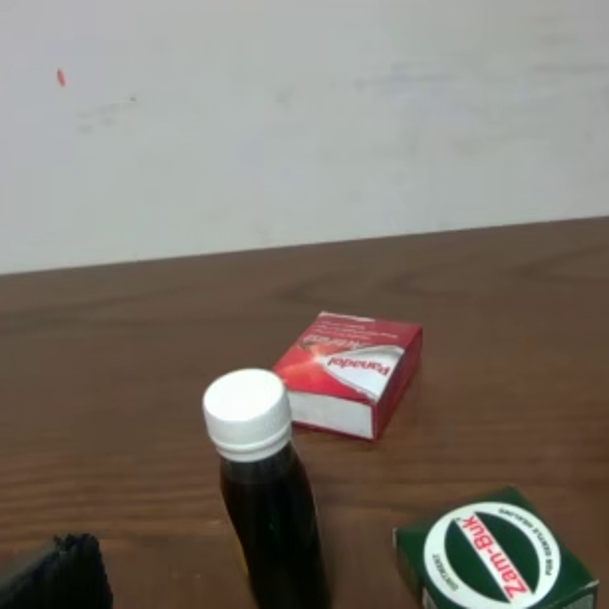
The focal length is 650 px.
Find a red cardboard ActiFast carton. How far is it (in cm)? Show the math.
Pixel: (348, 365)
Edges: (282, 358), (405, 384)
Size in pixels = √((405 - 282)² + (384 - 358)²) = 126 px
Real size ≈ 7.4 cm
Depth = focal length × real size / size in pixels = 650 × 7.4 / 126 = 38.2 cm
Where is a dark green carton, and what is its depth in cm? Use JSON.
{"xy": [502, 588], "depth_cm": 25.0}
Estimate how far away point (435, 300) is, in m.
0.507
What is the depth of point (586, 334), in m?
0.452
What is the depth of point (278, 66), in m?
0.529
